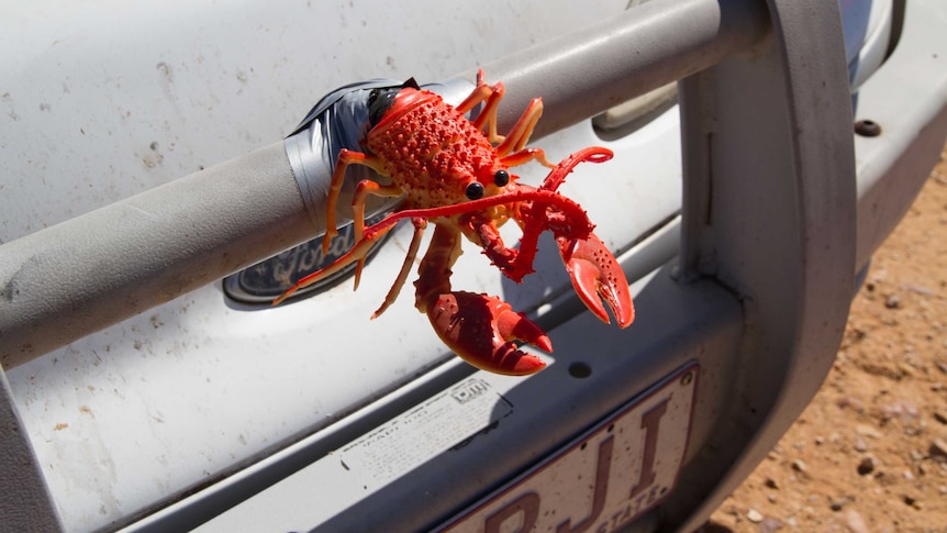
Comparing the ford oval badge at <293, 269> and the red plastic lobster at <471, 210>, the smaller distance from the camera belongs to the red plastic lobster.
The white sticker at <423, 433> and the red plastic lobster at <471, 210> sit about 0.29 m from each other.
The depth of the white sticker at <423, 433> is 1.24 m.
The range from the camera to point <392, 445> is 1.23 m.
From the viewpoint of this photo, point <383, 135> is 1.06 m away.
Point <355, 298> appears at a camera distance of 1.28 m.
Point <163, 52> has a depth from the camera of 1.20 m.
